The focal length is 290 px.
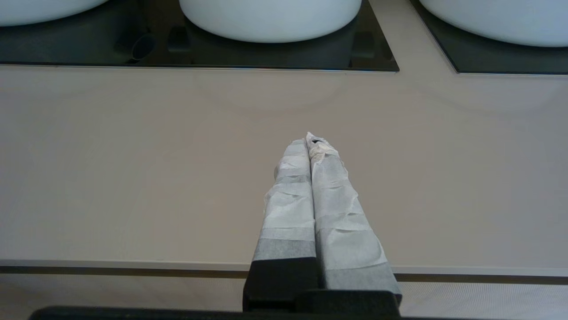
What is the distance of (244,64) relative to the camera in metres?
0.408

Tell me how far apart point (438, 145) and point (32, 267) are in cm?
40.5

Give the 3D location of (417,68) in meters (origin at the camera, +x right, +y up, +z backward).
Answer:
(0.187, 0.131, -0.404)

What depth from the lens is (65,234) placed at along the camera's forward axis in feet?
0.834

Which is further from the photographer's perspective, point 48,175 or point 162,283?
point 48,175

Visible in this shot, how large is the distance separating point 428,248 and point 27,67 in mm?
561

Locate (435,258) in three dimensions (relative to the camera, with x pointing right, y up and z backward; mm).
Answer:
(127, -82, -240)

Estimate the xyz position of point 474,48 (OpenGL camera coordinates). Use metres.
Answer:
(0.286, 0.170, -0.430)

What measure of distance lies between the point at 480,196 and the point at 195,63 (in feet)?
1.271

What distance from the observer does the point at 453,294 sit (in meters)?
0.241

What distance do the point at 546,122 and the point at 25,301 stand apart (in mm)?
571

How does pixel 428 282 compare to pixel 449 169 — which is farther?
pixel 449 169

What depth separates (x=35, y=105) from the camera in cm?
35.8

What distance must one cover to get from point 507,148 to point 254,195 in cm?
28.2

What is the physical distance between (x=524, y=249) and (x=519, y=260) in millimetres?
13

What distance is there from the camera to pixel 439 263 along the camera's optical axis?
0.781ft

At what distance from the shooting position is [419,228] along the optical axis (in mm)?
257

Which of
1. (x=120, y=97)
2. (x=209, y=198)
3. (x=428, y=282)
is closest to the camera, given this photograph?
(x=428, y=282)

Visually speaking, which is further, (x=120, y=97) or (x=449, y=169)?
(x=120, y=97)

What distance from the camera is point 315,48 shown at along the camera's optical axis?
433 mm

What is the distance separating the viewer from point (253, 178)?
29.1 centimetres

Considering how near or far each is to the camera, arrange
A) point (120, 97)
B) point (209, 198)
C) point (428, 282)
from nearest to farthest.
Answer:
point (428, 282)
point (209, 198)
point (120, 97)

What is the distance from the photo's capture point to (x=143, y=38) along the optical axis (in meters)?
0.455
